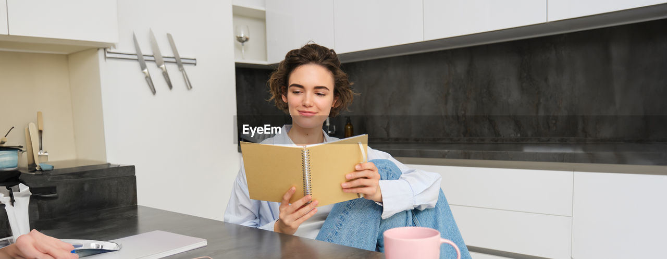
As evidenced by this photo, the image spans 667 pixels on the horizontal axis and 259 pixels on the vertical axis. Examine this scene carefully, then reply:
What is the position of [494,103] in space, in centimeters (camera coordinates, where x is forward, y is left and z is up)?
(246, -88, 14)

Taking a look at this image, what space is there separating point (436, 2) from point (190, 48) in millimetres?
1361

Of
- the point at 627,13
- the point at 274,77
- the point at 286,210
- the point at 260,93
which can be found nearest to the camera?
the point at 286,210

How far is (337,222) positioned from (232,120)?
6.05 feet

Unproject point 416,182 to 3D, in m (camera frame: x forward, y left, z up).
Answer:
(1.06, -0.19, -0.13)

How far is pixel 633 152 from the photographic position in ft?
5.40

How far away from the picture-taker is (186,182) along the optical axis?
2516 millimetres

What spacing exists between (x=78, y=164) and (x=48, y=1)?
28.4 inches

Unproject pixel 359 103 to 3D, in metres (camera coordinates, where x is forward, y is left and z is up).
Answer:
(3.11, -0.18, 0.18)

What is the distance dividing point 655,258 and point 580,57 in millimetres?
1004

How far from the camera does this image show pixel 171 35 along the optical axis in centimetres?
246

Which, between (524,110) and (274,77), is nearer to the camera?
(274,77)

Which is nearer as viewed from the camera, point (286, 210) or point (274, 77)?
point (286, 210)

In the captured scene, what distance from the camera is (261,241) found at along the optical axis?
89 cm

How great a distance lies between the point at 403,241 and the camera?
579 mm

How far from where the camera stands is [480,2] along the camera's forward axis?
2.09 metres

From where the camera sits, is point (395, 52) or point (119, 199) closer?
point (119, 199)

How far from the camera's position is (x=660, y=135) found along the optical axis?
2.01 meters

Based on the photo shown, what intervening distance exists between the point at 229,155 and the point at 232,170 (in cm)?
10

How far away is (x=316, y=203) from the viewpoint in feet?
3.19

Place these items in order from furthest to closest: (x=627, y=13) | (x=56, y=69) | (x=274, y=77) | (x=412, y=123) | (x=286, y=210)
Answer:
1. (x=412, y=123)
2. (x=56, y=69)
3. (x=627, y=13)
4. (x=274, y=77)
5. (x=286, y=210)

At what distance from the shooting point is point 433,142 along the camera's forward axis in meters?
2.72

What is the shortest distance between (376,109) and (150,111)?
1.41 meters
